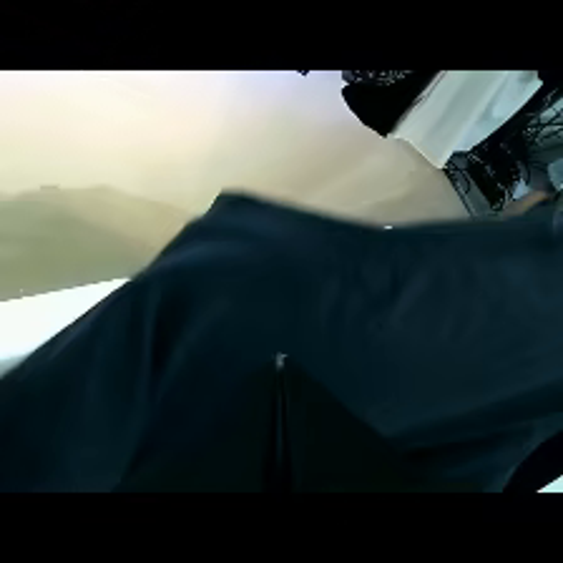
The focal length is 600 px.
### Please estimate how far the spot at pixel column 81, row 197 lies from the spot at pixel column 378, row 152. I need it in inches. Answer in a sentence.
The real-world distance between the spot at pixel column 81, row 197 and the spot at pixel column 378, row 152 is approximately 22.8 inches.

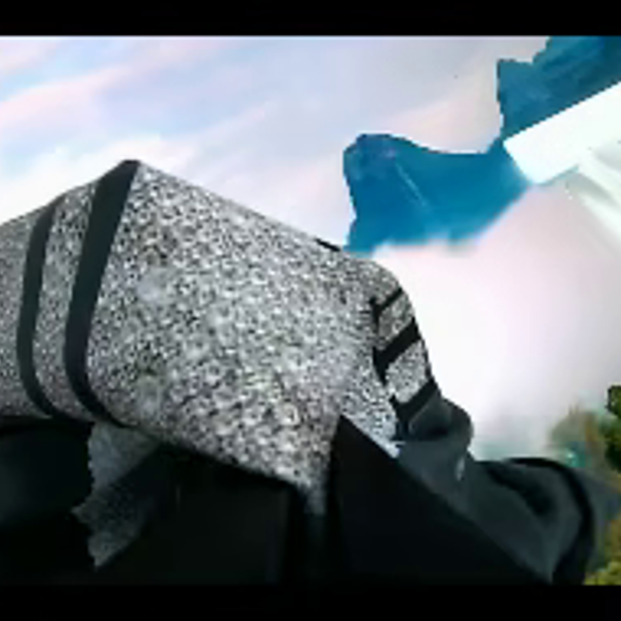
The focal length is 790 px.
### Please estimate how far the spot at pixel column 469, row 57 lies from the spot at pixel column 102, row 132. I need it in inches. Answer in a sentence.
The real-world distance between the spot at pixel column 469, row 57 and the spot at pixel column 102, row 132 is approximately 12.8 inches.

